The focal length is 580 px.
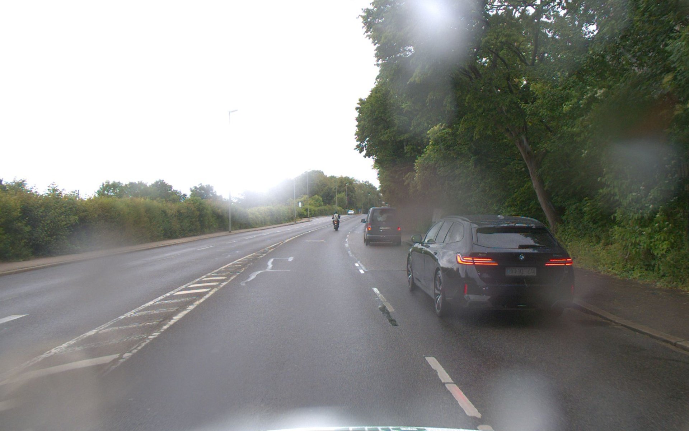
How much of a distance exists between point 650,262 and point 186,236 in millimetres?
33730

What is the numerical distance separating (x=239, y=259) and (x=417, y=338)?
1186cm

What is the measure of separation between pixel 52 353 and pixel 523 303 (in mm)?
5628

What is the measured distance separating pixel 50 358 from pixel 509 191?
19.7 meters

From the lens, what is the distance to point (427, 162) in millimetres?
29686

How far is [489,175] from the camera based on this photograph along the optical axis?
24040 mm

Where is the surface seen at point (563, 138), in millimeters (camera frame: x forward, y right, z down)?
(14588, 5364, -1762)

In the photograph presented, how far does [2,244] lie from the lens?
19.9m

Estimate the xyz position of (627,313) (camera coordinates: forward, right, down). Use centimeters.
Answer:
(876, 419, 145)

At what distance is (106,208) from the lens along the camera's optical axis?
2917 centimetres

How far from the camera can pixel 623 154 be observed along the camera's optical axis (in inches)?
483

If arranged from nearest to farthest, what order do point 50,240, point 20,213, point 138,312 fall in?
1. point 138,312
2. point 20,213
3. point 50,240

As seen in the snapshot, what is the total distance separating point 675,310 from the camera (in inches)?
340

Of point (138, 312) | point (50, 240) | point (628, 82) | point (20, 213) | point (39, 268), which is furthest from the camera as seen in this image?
point (50, 240)

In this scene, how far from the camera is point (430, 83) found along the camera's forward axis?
20.8 metres

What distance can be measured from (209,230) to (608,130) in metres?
39.6

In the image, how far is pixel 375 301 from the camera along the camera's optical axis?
10.2m

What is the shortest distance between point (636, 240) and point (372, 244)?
1611 centimetres

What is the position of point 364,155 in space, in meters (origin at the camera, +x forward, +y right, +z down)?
(52.82, 1.35, -4.92)

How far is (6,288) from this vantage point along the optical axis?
13.1 metres

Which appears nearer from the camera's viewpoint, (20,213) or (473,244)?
(473,244)

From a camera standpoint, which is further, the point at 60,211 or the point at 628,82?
the point at 60,211

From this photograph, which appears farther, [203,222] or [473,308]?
[203,222]
